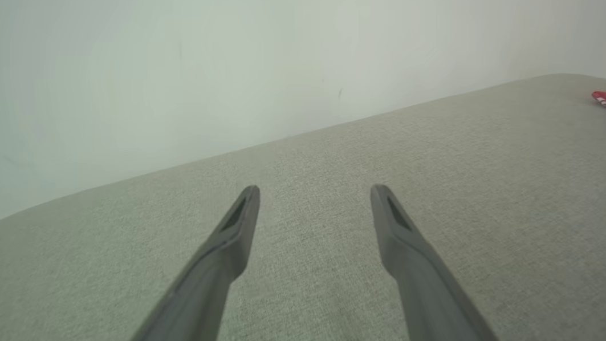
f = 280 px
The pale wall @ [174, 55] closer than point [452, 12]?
Yes
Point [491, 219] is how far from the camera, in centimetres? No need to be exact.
Looks like 21 cm.
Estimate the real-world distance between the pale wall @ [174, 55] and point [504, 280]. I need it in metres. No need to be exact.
Looks like 0.53 m.
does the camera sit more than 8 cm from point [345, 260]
Yes
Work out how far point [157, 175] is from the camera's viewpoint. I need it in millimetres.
About 360 mm.
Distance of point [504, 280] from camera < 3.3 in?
No
